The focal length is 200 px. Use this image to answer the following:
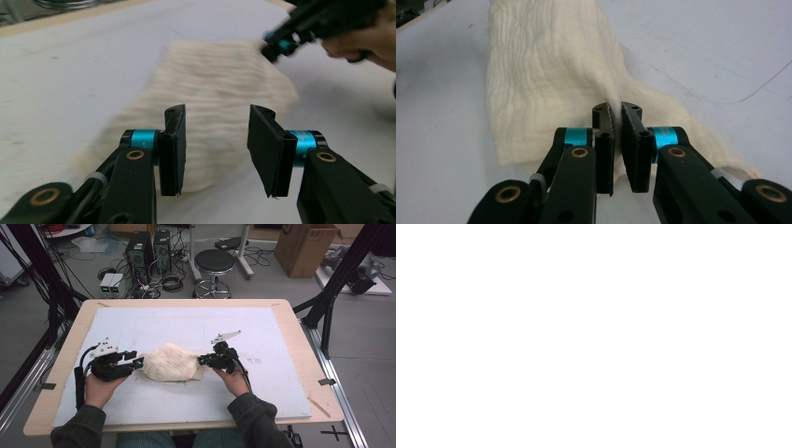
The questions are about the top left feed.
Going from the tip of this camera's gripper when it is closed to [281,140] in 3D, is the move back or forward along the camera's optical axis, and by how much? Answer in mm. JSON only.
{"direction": "back", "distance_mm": 43}

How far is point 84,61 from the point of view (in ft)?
0.95

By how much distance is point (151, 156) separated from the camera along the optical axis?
0.07 m

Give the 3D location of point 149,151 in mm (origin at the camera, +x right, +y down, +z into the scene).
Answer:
(-17, 14, 73)

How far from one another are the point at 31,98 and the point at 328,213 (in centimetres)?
29.4

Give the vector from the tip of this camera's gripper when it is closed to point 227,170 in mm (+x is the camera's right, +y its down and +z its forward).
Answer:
(18, 49, 81)

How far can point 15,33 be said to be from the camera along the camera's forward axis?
1.037 ft

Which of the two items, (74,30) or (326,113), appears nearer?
(326,113)

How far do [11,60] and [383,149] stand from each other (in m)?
0.49

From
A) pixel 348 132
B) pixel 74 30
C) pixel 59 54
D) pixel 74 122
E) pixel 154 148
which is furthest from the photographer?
pixel 74 30

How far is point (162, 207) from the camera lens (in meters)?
0.17

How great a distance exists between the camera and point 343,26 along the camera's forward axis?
0.672 feet

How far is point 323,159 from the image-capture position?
2.63 inches

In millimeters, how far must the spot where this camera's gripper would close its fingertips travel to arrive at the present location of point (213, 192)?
98

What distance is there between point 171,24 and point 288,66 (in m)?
0.23

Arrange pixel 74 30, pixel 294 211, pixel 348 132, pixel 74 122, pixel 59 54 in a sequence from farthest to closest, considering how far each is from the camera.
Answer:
pixel 74 30, pixel 59 54, pixel 348 132, pixel 74 122, pixel 294 211

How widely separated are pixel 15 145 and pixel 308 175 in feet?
0.81

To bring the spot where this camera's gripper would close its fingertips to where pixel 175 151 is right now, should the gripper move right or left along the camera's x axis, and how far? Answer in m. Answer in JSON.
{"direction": "left", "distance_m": 0.018}

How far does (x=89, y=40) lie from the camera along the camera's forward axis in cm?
32.7

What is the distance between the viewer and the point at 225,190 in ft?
0.62

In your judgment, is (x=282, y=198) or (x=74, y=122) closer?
(x=282, y=198)

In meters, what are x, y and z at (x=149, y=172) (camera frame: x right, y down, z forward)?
(-0.015, 0.019, 0.062)

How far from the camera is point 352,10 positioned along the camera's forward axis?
196mm

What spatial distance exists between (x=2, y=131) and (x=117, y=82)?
125 mm

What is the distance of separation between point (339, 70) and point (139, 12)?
0.40m

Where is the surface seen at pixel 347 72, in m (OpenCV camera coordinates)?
(0.262, -0.070, 0.354)
